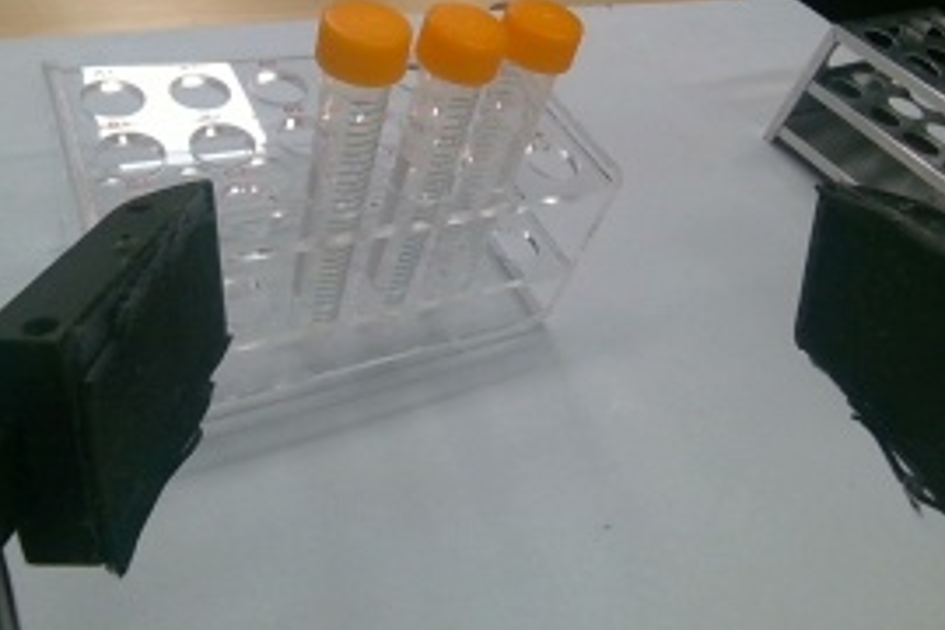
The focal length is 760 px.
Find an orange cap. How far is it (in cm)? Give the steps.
Pixel: (365, 36)
Endpoints: (321, 34), (407, 51)
Size in pixels = √((407 − 321)² + (51 − 34)²) = 88 px
True size ≈ 1.9 cm
Distance from the camera = focal length × true size ÷ size in pixels = 760 × 1.9 ÷ 88 = 16.4 cm
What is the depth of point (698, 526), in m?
0.23
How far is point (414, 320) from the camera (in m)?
0.26
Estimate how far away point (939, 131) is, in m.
0.38
